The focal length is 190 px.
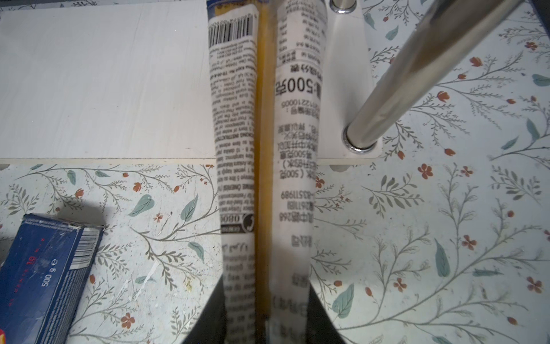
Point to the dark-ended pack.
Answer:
(235, 118)

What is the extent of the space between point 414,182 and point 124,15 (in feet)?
1.32

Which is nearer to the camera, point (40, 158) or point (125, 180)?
point (40, 158)

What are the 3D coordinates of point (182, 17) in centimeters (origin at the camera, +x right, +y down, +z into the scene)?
(-10.0, -17.1, 23.4)

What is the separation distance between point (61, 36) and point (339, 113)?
34.6 cm

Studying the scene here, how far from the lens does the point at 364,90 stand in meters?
0.19

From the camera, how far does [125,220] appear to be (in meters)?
0.23

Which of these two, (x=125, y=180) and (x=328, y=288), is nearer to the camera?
(x=328, y=288)

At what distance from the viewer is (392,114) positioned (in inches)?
4.83

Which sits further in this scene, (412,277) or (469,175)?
(469,175)

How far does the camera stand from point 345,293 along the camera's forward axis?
7.87 inches

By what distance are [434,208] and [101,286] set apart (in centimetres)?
38.1

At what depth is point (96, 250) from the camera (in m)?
0.22

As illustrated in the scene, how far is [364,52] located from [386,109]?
0.384ft

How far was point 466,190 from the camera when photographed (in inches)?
8.66

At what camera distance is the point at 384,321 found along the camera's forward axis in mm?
191

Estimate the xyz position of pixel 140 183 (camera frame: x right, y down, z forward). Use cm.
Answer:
(-15.9, 1.9, 24.6)

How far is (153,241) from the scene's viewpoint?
8.81 inches
